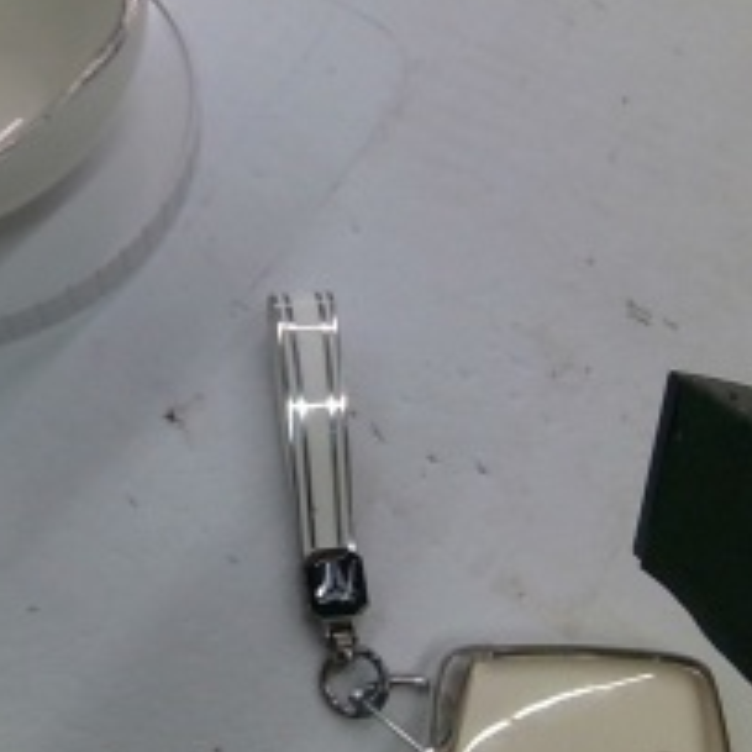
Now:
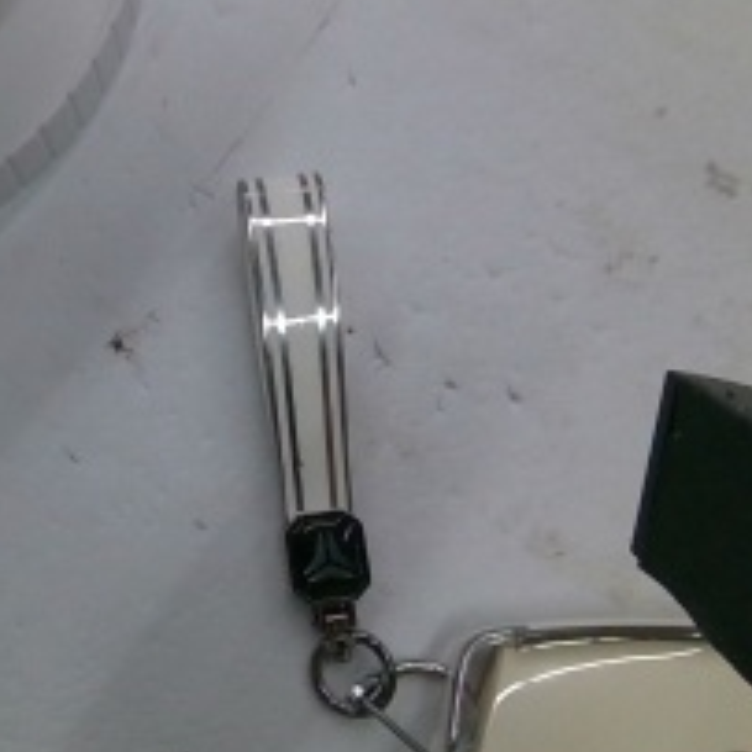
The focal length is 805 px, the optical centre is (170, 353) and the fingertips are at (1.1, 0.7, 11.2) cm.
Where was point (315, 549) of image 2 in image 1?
[324, 577]
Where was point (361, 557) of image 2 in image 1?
[361, 586]
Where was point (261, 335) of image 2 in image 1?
[285, 414]
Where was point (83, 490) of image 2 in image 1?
[140, 529]
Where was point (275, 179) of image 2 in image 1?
[298, 295]
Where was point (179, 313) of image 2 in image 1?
[220, 394]
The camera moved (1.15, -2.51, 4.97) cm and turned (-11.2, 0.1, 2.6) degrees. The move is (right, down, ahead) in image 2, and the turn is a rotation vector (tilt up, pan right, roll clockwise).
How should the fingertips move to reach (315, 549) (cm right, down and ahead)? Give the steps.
In image 1: (324, 577)
Lens distortion: small
Corrected for the turn = (324, 577) rotated by (11.2, -0.1, -2.6) degrees = (324, 407)
Shift in y = 407 - 549 = -142 px
Pixels from centre = 407 - 353 = 54 px
Depth = (focal length * move down - pixels from centre * move ahead) / shift = (805 * (-2.51) - 54 * 4.97) / (-142) = (-2020.55 - 268.38) / (-142) = -2288.93 / (-142) = 16.1 cm
Right of the camera = (x - centre x) * depth / focal length = (315 - 170) * 16.1 / 805 = 2.9 cm
Down from the camera = (y - centre y) * depth / focal length = (549 - 353) * 16.1 / 805 = 3.9 cm
Offset = (right, down, depth) - fingertips = (2.9, 3.9, 16.1) - (1.1, 0.7, 11.2) = (1.8, 3.2, 4.9) cm
Would closing now pinch that exact spot? no
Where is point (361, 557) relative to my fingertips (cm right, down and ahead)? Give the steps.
In image 1: (361, 586)
Lens distortion: small
Corrected for the turn = (361, 586) rotated by (11.2, -0.1, -2.6) degrees = (359, 414)
Shift in y = 414 - 557 = -143 px
Pixels from centre = 414 - 353 = 61 px
Depth = (focal length * move down - pixels from centre * move ahead) / shift = (805 * (-2.51) - 61 * 4.97) / (-143) = (-2020.55 - 303.17) / (-143) = -2323.72 / (-143) = 16.2 cm
Right of the camera = (x - centre x) * depth / focal length = (361 - 170) * 16.2 / 805 = 3.8 cm
Down from the camera = (y - centre y) * depth / focal length = (557 - 353) * 16.2 / 805 = 4.1 cm
Offset = (right, down, depth) - fingertips = (3.8, 4.1, 16.2) - (1.1, 0.7, 11.2) = (2.7, 3.4, 5.0) cm
Would closing now pinch that exact spot? no
